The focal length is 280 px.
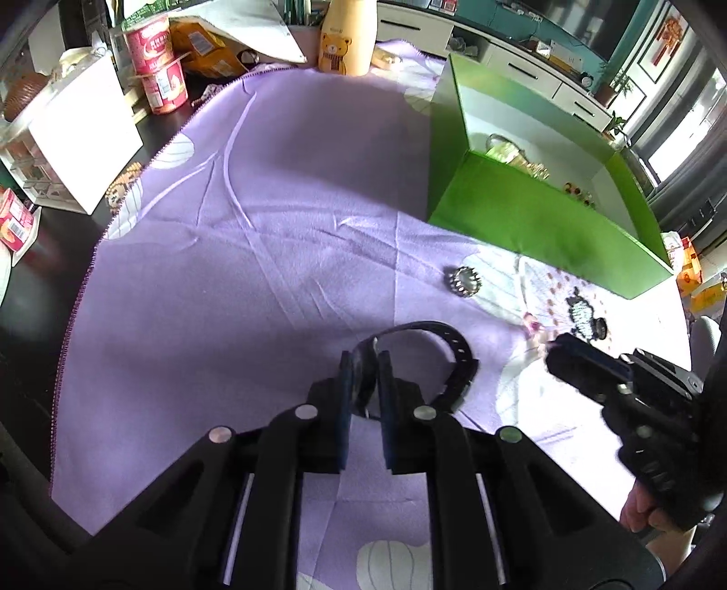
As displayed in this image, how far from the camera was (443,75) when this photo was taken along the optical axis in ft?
0.706

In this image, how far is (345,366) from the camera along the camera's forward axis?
4.24 inches

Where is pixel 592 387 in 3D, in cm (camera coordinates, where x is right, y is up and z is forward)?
(11.1, -4.9, 9.5)

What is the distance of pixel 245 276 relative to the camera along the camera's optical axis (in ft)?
0.513

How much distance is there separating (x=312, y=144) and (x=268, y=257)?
0.372 feet

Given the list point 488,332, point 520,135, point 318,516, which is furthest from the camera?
point 520,135

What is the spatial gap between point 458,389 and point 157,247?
21.2cm

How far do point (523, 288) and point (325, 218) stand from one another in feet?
0.508

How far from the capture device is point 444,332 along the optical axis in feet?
0.516

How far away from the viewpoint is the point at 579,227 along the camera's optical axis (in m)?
0.152

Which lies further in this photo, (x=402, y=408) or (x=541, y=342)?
(x=541, y=342)

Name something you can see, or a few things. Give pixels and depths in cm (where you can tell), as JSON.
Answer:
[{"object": "black watch", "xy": [447, 359], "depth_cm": 15.7}, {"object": "small silver ring", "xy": [462, 282]}, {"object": "green box", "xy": [531, 223], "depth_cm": 16.4}, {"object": "purple cloth", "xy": [254, 254], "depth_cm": 16.3}]

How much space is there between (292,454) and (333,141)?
22.8cm

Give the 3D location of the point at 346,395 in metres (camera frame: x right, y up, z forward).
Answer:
(-0.006, -0.036, 0.089)

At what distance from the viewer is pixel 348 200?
0.190m

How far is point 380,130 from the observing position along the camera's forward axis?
232mm

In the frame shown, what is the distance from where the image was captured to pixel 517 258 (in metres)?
0.198

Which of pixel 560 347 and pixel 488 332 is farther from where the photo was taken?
pixel 488 332
